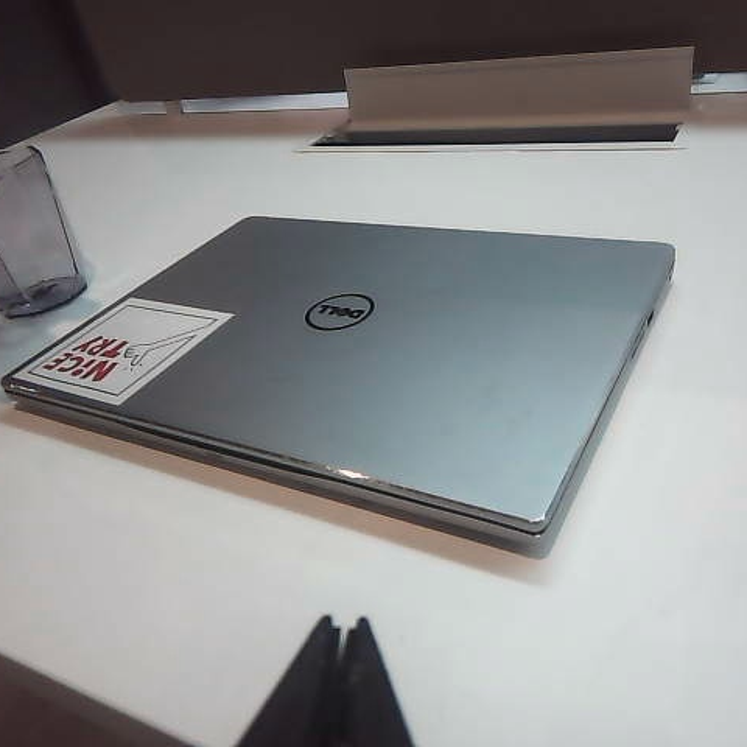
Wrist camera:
**In gripper-forward terms, how far away is the laptop from the tips in cm? No need to be exact. Digits only.**
24

